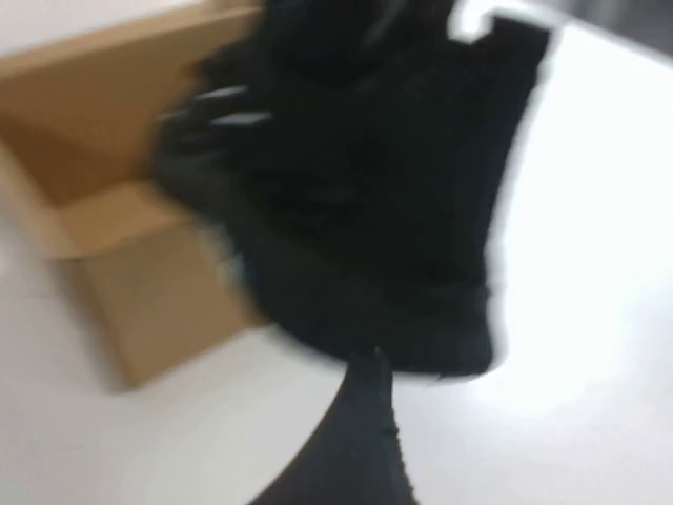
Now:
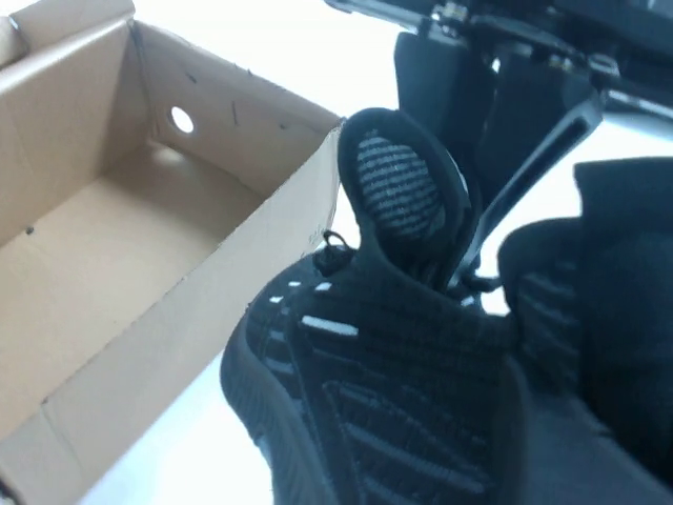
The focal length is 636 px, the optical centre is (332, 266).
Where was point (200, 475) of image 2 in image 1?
[288, 387]
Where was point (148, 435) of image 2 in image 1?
[252, 342]
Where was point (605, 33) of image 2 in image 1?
out of view
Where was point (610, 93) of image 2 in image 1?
out of view
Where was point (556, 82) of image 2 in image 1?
out of view
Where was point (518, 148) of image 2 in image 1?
out of view
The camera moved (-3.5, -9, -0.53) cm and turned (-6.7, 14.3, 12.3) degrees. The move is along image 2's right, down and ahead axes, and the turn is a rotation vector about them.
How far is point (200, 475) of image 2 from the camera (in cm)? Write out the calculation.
Same point in image 1: (288, 387)
Lens distortion: small
Without the rotation = (288, 387) rotated by (6.7, -14.3, -12.3) degrees = (146, 339)
Parallax in y = 339 - 475 = -136 px
Pixels from centre = 339 - 266 = 73 px
Depth = (focal length * move down - pixels from centre * move ahead) / parallax = (636 * (-9) - 73 * (-0.53)) / (-136) = (-5724 - (-38.69)) / (-136) = -5685.31 / (-136) = 41.8 cm
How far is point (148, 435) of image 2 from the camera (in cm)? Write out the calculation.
Same point in image 1: (252, 342)
Lens distortion: small
Without the rotation = (252, 342) rotated by (6.7, -14.3, -12.3) degrees = (96, 304)
Parallax in y = 304 - 435 = -131 px
Pixels from centre = 304 - 266 = 38 px
Depth = (focal length * move down - pixels from centre * move ahead) / parallax = (636 * (-9) - 38 * (-0.53)) / (-131) = (-5724 - (-20.14)) / (-131) = -5703.86 / (-131) = 43.5 cm
